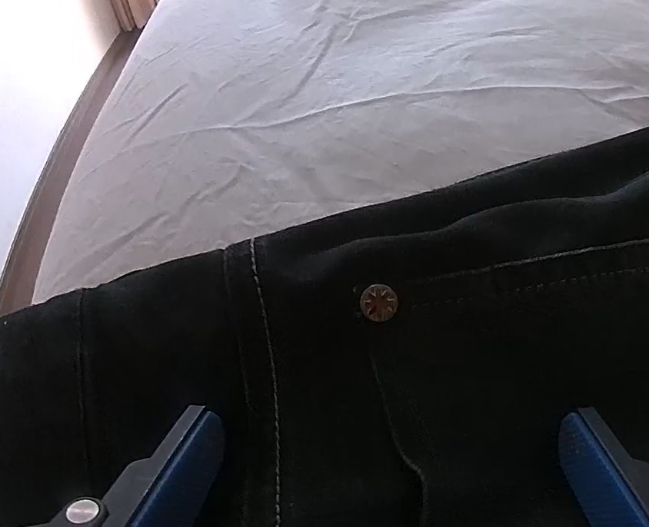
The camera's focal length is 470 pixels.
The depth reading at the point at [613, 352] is one hundred twenty-two millimetres.
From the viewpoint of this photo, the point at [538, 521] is one hundred millimetres away.
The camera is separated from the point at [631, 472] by seventy-five millimetres.
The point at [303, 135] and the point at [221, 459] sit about one hundred sixty-six millimetres from each other.
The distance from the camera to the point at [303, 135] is two hundred thirty-seven millimetres.
